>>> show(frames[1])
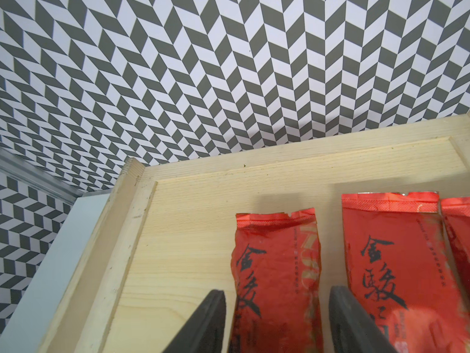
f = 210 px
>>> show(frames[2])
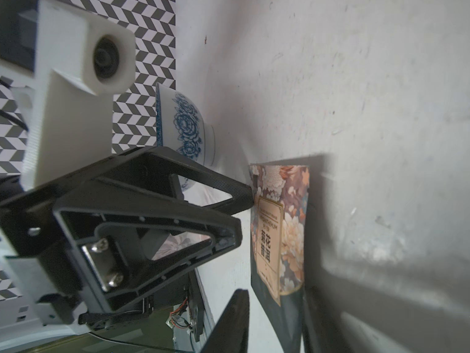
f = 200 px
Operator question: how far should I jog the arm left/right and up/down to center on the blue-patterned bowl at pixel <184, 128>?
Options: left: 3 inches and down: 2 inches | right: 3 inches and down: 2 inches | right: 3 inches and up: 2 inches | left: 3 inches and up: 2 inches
left: 3 inches and up: 2 inches
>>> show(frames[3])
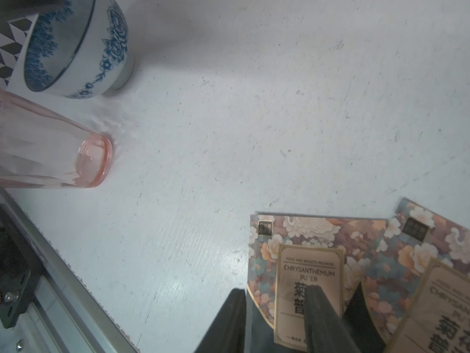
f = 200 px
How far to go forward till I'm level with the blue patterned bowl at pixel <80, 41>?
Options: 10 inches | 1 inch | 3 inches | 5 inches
5 inches
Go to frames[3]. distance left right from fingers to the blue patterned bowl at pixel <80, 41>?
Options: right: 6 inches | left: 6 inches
left: 6 inches
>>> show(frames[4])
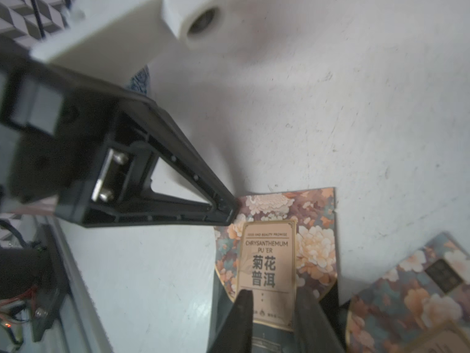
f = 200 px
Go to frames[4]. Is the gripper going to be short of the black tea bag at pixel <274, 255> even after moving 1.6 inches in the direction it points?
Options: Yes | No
No
